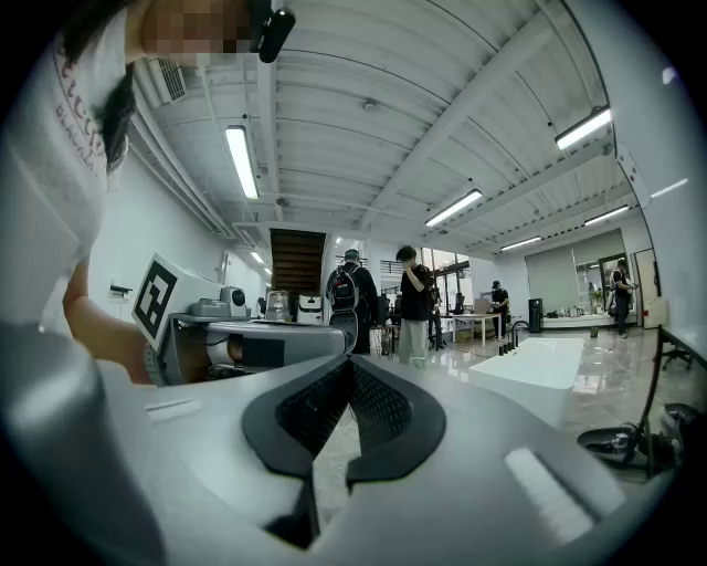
(1) Depth reading at the spot at pixel (x=430, y=163)? In centimetres, please.
Solution: 174 cm.
(2) is the spot at pixel (x=464, y=378) more distant from the lens than the spot at pixel (x=377, y=239)
Reply YES or NO.
Solution: NO.
(3) What's the distance from my viewpoint to the spot at pixel (x=422, y=181)? In centimetres, please.
Solution: 210 cm.
(4) Tell me the distance between the camera and the spot at pixel (x=340, y=234). In centimetres, please.
Solution: 344 cm.
(5) What's the distance to the spot at pixel (x=270, y=312) from the camera position? In centimetres, please.
Solution: 346 cm.
(6) I'd like the distance from the camera to the spot at pixel (x=304, y=249). In centimetres, please.
Solution: 392 cm.
